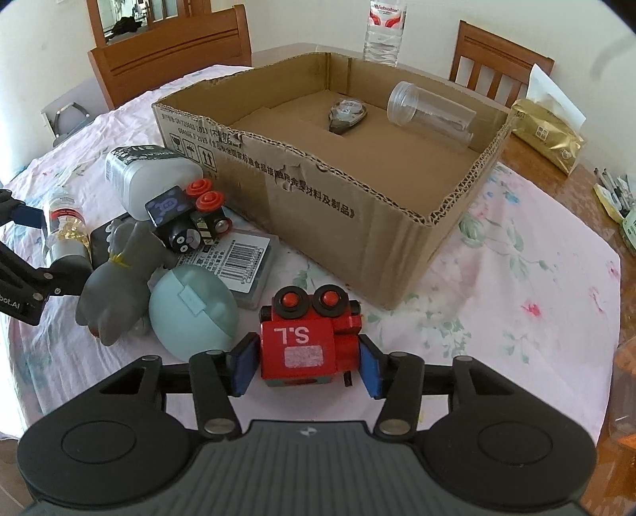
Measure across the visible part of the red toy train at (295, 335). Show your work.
Real size ≈ 4.3 cm
Opposite edges: (261, 336), (358, 334)
Size in the image = √((358 − 261)² + (336 − 334)²) = 97 px
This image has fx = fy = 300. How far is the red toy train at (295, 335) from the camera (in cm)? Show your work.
Distance from the camera = focal length × real size / size in the image = 300 × 4.3 / 97 = 13.3 cm
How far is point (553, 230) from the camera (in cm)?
22.2
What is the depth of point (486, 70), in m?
0.76
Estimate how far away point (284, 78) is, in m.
0.29
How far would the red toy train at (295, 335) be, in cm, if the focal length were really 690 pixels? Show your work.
Distance from the camera = focal length × real size / size in the image = 690 × 4.3 / 97 = 30.6 cm
